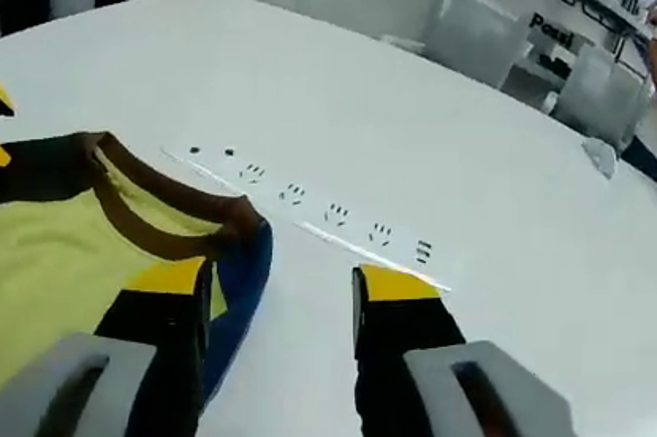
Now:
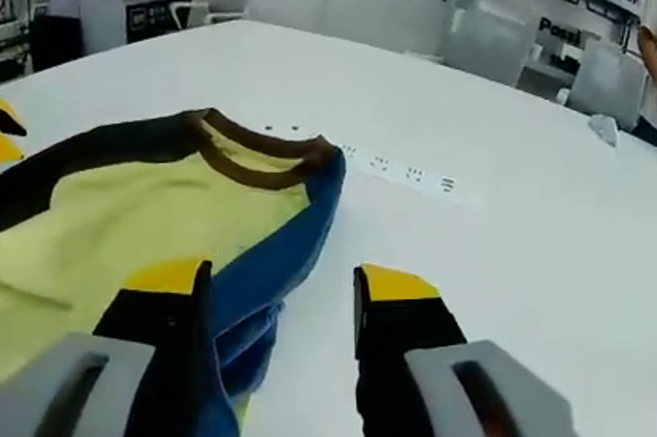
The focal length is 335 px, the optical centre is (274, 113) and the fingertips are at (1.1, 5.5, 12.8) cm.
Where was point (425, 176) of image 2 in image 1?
[395, 237]
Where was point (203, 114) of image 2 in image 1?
[98, 139]
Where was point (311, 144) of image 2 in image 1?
[229, 205]
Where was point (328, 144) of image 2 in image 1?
[250, 210]
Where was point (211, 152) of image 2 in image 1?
[106, 192]
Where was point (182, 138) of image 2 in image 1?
[74, 168]
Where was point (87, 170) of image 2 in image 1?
out of view
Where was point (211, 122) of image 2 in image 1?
[107, 151]
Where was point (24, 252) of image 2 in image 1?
out of view
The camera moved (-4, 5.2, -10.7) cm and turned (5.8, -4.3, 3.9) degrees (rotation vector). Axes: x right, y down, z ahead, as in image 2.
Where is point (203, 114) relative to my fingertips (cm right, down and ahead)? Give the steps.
Same point in image 1: (98, 139)
Lens distortion: too large to triangulate
Depth by eye ≈ 34.0 cm
Right of the camera = (x − centre x) × depth / focal length = (203 − 274) × 34.0 / 335 = -7.2 cm
Down from the camera = (y − centre y) × depth / focal length = (114 − 113) × 34.0 / 335 = 0.1 cm
From the fingertips = (right, down, depth) − fingertips = (-7.2, 0.1, 34.0) − (1.1, 5.5, 12.8) = (-8.3, -5.4, 21.2) cm
Between the fingers? no
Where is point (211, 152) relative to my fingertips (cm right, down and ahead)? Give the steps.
Same point in image 1: (106, 192)
Lens distortion: too large to triangulate
Depth by eye ≈ 33.4 cm
Right of the camera ≈ -6.4 cm
Down from the camera ≈ 4.0 cm
From the fingertips = (right, down, depth) − fingertips = (-6.4, 4.0, 33.4) − (1.1, 5.5, 12.8) = (-7.5, -1.5, 20.6) cm
Between the fingers? no
